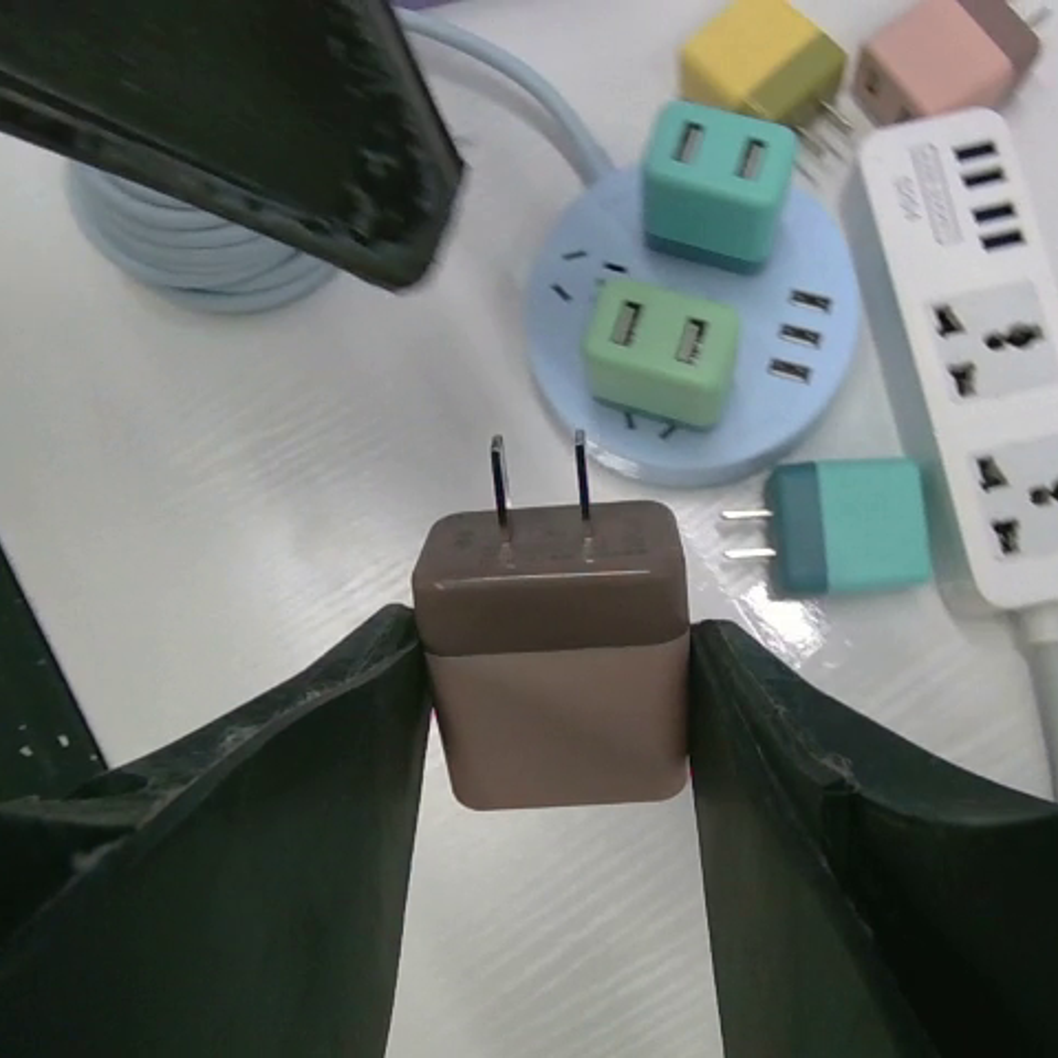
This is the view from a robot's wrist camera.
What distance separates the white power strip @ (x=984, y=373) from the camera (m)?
About 0.260 m.

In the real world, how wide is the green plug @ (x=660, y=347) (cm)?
Approximately 3.9 cm.

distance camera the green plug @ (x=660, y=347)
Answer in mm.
Approximately 227 mm.

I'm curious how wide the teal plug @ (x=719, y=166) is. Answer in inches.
The teal plug @ (x=719, y=166): about 1.5 in.

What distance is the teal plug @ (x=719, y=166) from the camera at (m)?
0.233 m, roughly.

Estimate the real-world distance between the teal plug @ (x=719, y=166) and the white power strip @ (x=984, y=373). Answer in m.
0.103 m or so.

